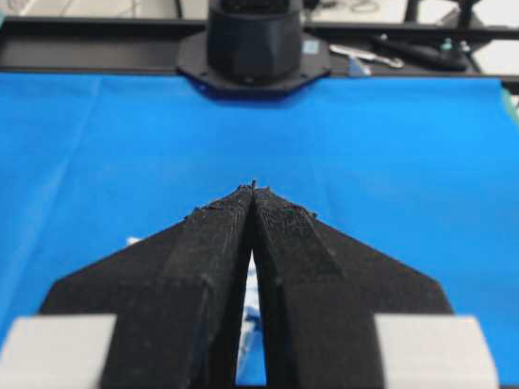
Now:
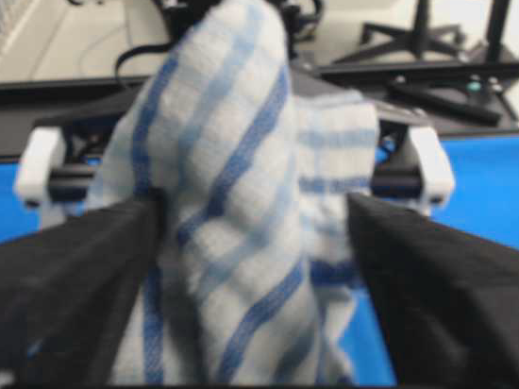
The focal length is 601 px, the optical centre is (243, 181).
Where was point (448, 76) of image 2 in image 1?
[425, 37]
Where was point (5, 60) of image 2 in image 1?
hidden
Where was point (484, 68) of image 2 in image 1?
[456, 32]
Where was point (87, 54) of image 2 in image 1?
hidden
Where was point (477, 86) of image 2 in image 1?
[450, 46]
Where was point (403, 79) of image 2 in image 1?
[386, 37]
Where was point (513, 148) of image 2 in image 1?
[474, 88]
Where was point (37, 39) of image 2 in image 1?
hidden
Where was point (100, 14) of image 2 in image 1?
[106, 2]
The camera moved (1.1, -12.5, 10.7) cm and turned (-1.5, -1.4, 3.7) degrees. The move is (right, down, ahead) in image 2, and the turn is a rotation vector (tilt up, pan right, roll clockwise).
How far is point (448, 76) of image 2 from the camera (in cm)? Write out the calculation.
Match in image 1: (425, 37)
Lens distortion: small
With the camera's turn undone = (425, 37) rotated by (1.5, 1.4, -3.7) degrees = (432, 7)
Disparity in y = 7 − 76 = -69 px
Pixels from centre = 7 − 181 = -174 px
Depth = (focal length × move down − pixels from centre × move ahead) / disparity = (601 × (-12.5) − (-174) × 10.7) / (-69) = (-7512.5 − (-1861.8)) / (-69) = -5650.7 / (-69) = 81.9 cm
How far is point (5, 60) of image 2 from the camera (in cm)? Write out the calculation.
Match in image 1: hidden, so can't triangulate
Depth by eye ≈ 222.6 cm
